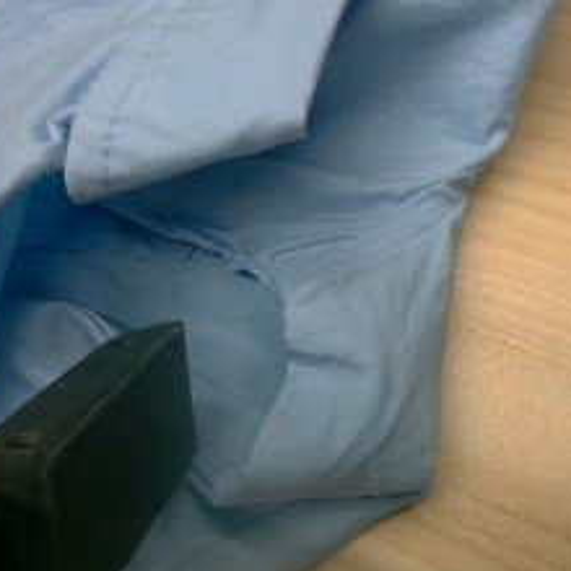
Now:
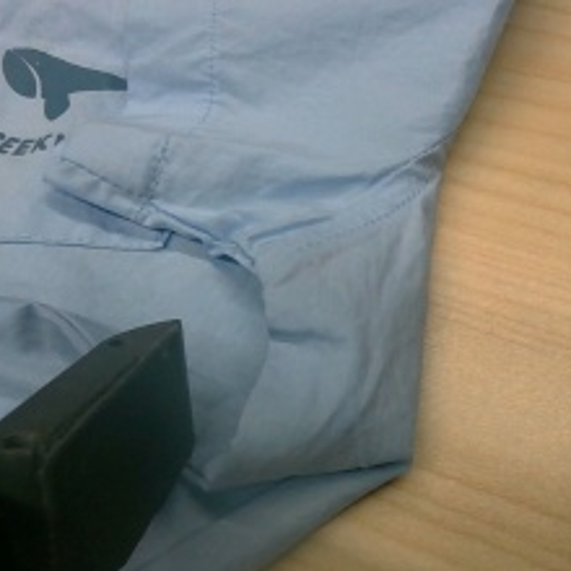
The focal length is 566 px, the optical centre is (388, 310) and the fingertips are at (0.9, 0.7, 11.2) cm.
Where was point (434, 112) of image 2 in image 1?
[472, 127]
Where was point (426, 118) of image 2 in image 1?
[463, 133]
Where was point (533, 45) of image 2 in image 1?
out of view
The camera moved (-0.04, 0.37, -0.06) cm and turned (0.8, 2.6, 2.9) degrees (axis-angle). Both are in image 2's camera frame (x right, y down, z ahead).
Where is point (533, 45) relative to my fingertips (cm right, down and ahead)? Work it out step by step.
Match in image 1: out of view, so can't triangulate
Estimated depth ≈ 15.3 cm
Right of the camera = (x − centre x) × depth ÷ focal length = (533 − 388) × 15.3 ÷ 566 = 3.9 cm
Down from the camera = (y − centre y) × depth ÷ focal length = (45 − 310) × 15.3 ÷ 566 = -7.2 cm
Offset = (right, down, depth) − fingertips = (3.9, -7.2, 15.3) − (0.9, 0.7, 11.2) = (3.0, -7.9, 4.1) cm
Would the fingertips close on that exact spot? no
